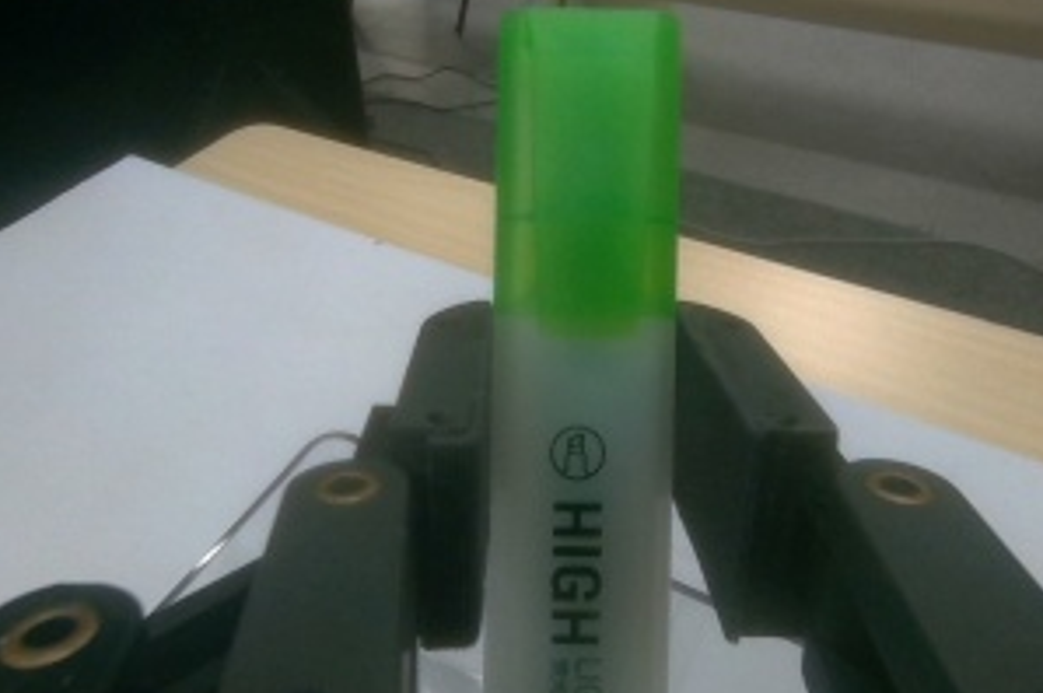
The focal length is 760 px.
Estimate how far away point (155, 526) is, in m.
0.28
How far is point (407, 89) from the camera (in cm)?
198.8
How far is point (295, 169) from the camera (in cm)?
49.2
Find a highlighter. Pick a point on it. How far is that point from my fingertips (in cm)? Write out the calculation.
Where the fingertips would meet: at (573, 356), depth ~ 11.2 cm
Highlighter: at (589, 57), depth ~ 8.3 cm
Forward = object depth - fingertip depth = 8.3 - 11.2 = -2.9 cm
Right of the fingertips ~ -0.1 cm
Down from the fingertips ~ -3.4 cm
Distance = sqrt(forward**2 + right**2 + down**2) = sqrt((-2.9)**2 + (-0.1)**2 + (-3.4)**2) = 4.5 cm
